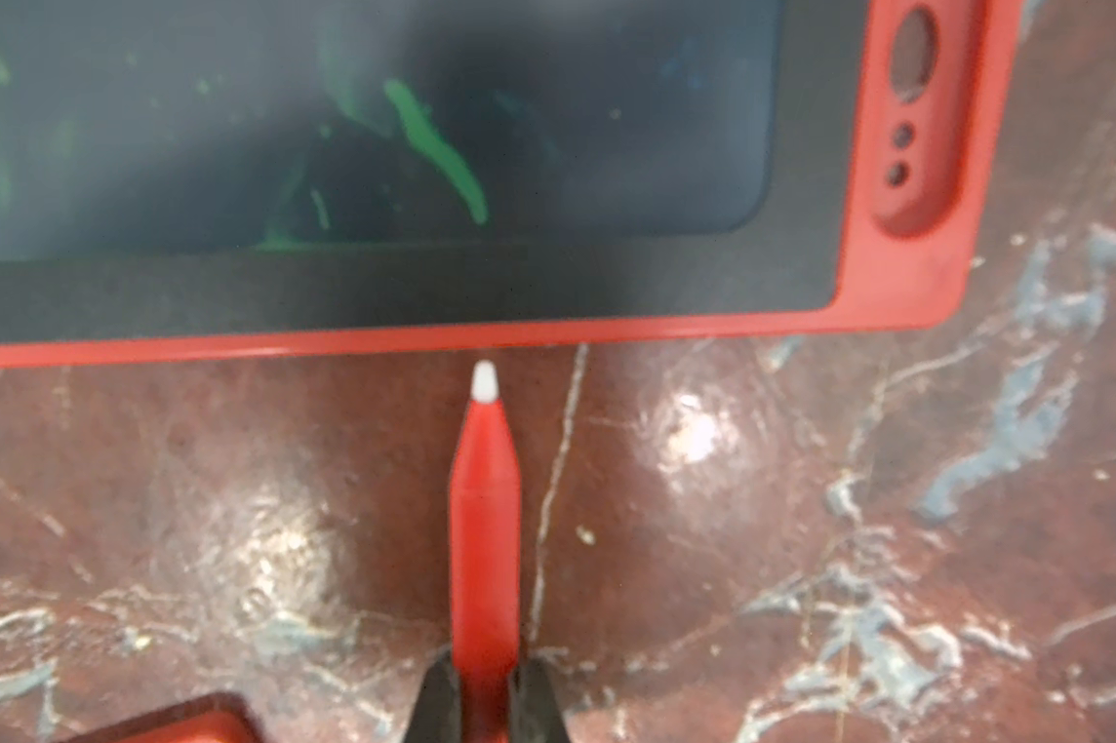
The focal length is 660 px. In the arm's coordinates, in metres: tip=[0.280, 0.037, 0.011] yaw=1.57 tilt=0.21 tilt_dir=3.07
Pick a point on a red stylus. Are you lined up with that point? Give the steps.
Red stylus: pixel (487, 490)
Going straight down, the gripper lands at: (484, 697)
Offset right in the picture ≈ 0.000 m
Offset up in the picture ≈ 0.033 m
Picture right, in the arm's axes = (cos(yaw), sin(yaw)) = (cos(1.57), sin(1.57)) = (0.001, 1.000)
Picture up, in the arm's axes = (-sin(yaw), cos(yaw)) = (-1.000, 0.001)
Move = offset right · picture right + offset up · picture up = 0.000 · (0.001, 1.000) + 0.033 · (-1.000, 0.001) = (-0.033, 0.000) m
Goal = tip + move = (0.280, 0.037) + (-0.033, 0.000) = (0.247, 0.037) m
Length of the move = √((-0.033)² + 0.000²) = 0.033 m
Lined up (within 0.02 m)? 0.033 ≥ 0.02, so no
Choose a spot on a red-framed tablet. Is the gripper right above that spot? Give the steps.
Red-framed tablet: pixel (12, 84)
Going straight down, the gripper lands at: (484, 697)
Offset right in the picture ≈ -0.052 m
Offset up in the picture ≈ 0.078 m
Picture right, in the arm's axes = (cos(yaw), sin(yaw)) = (cos(1.57), sin(1.57)) = (0.001, 1.000)
Picture up, in the arm's axes = (-sin(yaw), cos(yaw)) = (-1.000, 0.001)
Move = offset right · picture right + offset up · picture up = -0.052 · (0.001, 1.000) + 0.078 · (-1.000, 0.001) = (-0.078, -0.052) m
Goal = tip + move = (0.280, 0.037) + (-0.078, -0.052) = (0.202, -0.015) m
Length of the move = √((-0.078)² + (-0.052)²) = 0.094 m
Lined up (within 0.02 m)? 0.094 ≥ 0.02, so no
